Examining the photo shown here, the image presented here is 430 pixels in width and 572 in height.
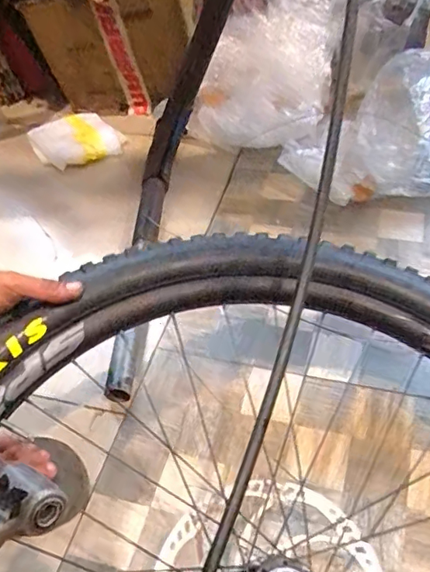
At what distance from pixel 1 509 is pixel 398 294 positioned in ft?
1.372

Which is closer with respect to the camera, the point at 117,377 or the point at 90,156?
the point at 117,377

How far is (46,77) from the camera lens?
3.664ft

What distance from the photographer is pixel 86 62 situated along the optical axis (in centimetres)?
105.8

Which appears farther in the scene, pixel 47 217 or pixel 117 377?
pixel 47 217

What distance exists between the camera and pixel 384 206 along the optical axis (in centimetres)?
80.2

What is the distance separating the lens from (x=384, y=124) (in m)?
0.777

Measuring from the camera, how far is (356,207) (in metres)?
0.810

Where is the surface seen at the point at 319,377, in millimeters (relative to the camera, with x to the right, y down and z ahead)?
(129, 112, 623)

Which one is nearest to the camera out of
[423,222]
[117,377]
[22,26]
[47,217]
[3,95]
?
[117,377]

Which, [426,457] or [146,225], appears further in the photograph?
[146,225]

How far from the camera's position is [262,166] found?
0.899m

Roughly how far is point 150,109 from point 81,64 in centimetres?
15.7

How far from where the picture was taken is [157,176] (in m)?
0.891

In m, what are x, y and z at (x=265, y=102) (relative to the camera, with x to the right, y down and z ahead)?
(0.088, -0.316, 0.916)

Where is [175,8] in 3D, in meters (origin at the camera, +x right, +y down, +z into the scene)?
(-0.070, -0.492, 0.961)

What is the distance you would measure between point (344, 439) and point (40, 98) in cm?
97.2

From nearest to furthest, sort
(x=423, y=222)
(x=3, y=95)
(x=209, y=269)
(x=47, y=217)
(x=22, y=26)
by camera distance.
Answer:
1. (x=209, y=269)
2. (x=423, y=222)
3. (x=47, y=217)
4. (x=22, y=26)
5. (x=3, y=95)

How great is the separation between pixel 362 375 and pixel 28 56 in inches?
37.16

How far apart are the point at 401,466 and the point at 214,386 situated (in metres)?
0.234

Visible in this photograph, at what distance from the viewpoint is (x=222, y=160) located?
3.165 ft

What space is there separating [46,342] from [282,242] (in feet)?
0.845

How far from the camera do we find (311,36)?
987 millimetres
